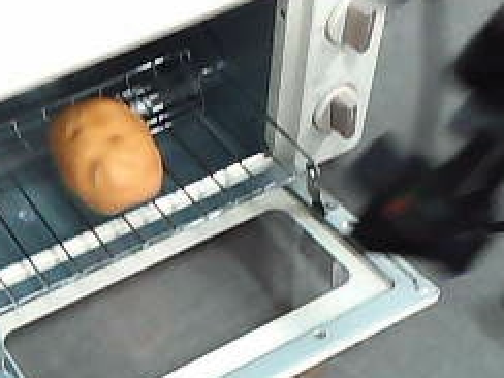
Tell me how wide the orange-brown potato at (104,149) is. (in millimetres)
roughly 66 mm

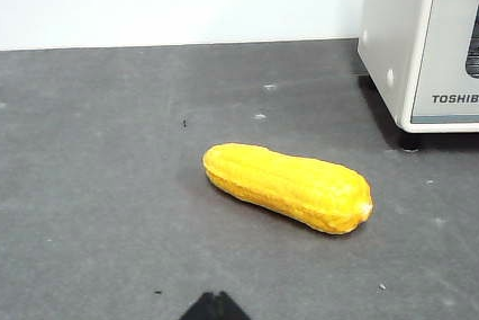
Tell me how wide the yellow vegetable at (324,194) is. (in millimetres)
roughly 40 mm

